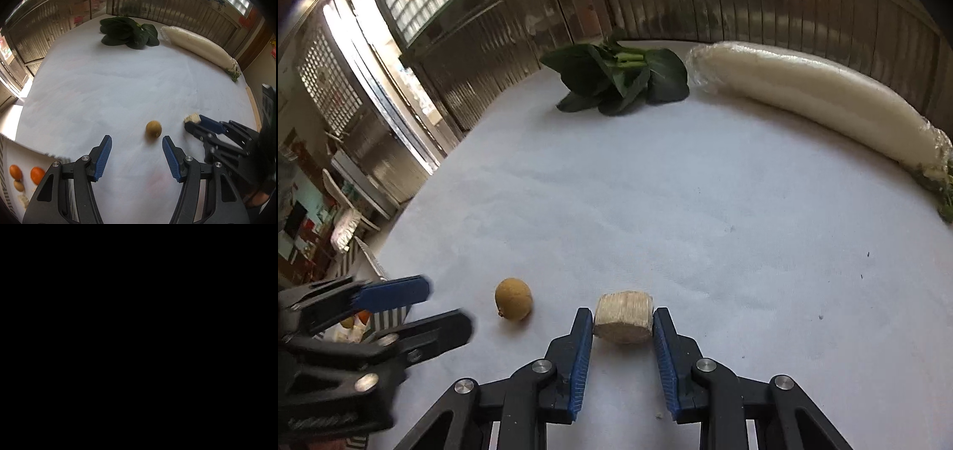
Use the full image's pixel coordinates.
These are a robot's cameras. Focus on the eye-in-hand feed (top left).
[request] The chunk at column 192, row 118 to the long white radish at column 198, row 46, how far?
A. 41 cm
B. 24 cm
C. 120 cm
D. 70 cm
[reply] B
[request] Measure the small round brown fruit at column 153, row 129 to the striped-rim tray at column 52, row 156, straight line.
A. 86 cm
B. 47 cm
C. 14 cm
D. 26 cm
[reply] C
[request] What's the distance to the striped-rim tray at column 52, row 156 from the camera position?
A. 9 cm
B. 6 cm
C. 13 cm
D. 5 cm
[reply] A
